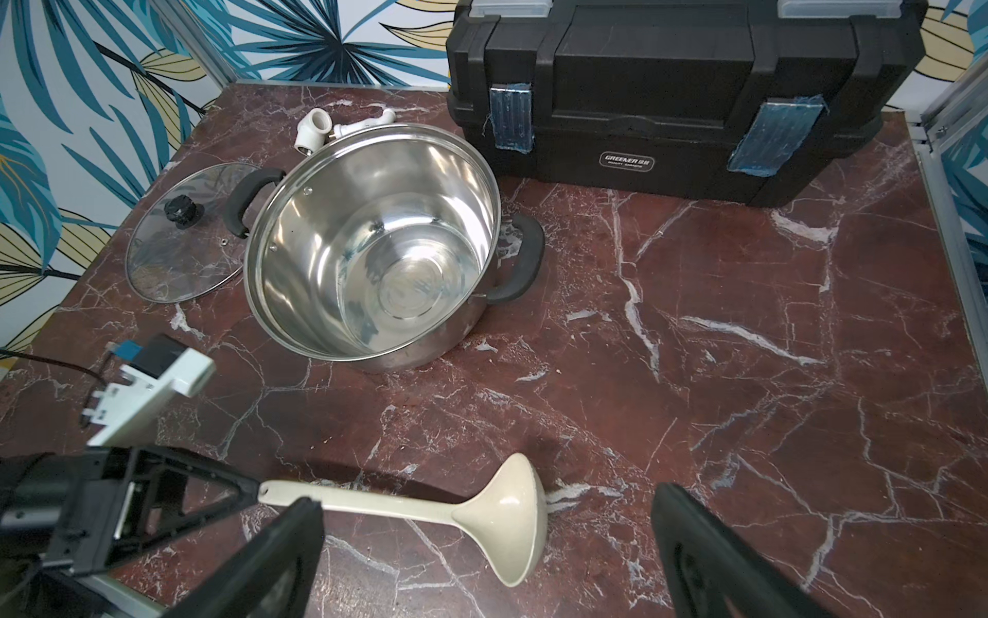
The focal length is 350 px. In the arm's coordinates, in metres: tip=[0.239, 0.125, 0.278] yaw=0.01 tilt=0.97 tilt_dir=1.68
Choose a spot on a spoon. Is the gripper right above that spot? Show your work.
Spoon: pixel (502, 518)
Where the gripper would land: (522, 504)
Gap right in the image ≈ -0.018 m
Gap up in the image ≈ -0.010 m
Image right, in the arm's axes = (cos(yaw), sin(yaw)) = (cos(0.01), sin(0.01)) = (1.000, 0.010)
Image up, in the arm's axes = (-sin(yaw), cos(yaw)) = (-0.010, 1.000)
Move = gap right × image right + gap up × image up = -0.018 × (1.000, 0.010) + (-0.010) × (-0.010, 1.000) = (-0.018, -0.010) m
Target = tip + move = (0.239, 0.125) + (-0.018, -0.010) = (0.221, 0.115) m
Distance to move = √((-0.018)² + (-0.010)²) = 0.021 m
Lined up (within 0.02 m)? 0.021 ≥ 0.02, so no
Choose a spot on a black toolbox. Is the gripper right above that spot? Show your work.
Black toolbox: pixel (650, 80)
Where the gripper would land: (522, 504)
Gap right in the image ≈ 0.136 m
Gap up in the image ≈ 0.325 m
Image right, in the arm's axes = (cos(yaw), sin(yaw)) = (cos(0.01), sin(0.01)) = (1.000, 0.010)
Image up, in the arm's axes = (-sin(yaw), cos(yaw)) = (-0.010, 1.000)
Move = gap right × image right + gap up × image up = 0.136 × (1.000, 0.010) + 0.325 × (-0.010, 1.000) = (0.133, 0.326) m
Target = tip + move = (0.239, 0.125) + (0.133, 0.326) = (0.372, 0.451) m
Distance to move = √(0.133² + 0.326²) = 0.352 m
Lined up (within 0.02 m)? 0.352 ≥ 0.02, so no
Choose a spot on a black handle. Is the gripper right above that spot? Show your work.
Black handle: pixel (245, 191)
Where the gripper would land: (522, 504)
Gap right in the image ≈ -0.284 m
Gap up in the image ≈ 0.274 m
Image right, in the arm's axes = (cos(yaw), sin(yaw)) = (cos(0.01), sin(0.01)) = (1.000, 0.010)
Image up, in the arm's axes = (-sin(yaw), cos(yaw)) = (-0.010, 1.000)
Move = gap right × image right + gap up × image up = -0.284 × (1.000, 0.010) + 0.274 × (-0.010, 1.000) = (-0.287, 0.271) m
Target = tip + move = (0.239, 0.125) + (-0.287, 0.271) = (-0.048, 0.396) m
Distance to move = √((-0.287)² + 0.271²) = 0.395 m
Lined up (within 0.02 m)? 0.395 ≥ 0.02, so no
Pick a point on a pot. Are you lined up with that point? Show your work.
Pot: pixel (368, 258)
Where the gripper would land: (522, 504)
Gap right in the image ≈ -0.195 m
Gap up in the image ≈ 0.267 m
Image right, in the arm's axes = (cos(yaw), sin(yaw)) = (cos(0.01), sin(0.01)) = (1.000, 0.010)
Image up, in the arm's axes = (-sin(yaw), cos(yaw)) = (-0.010, 1.000)
Move = gap right × image right + gap up × image up = -0.195 × (1.000, 0.010) + 0.267 × (-0.010, 1.000) = (-0.198, 0.265) m
Target = tip + move = (0.239, 0.125) + (-0.198, 0.265) = (0.041, 0.390) m
Distance to move = √((-0.198)² + 0.265²) = 0.331 m
Lined up (within 0.02 m)? 0.331 ≥ 0.02, so no
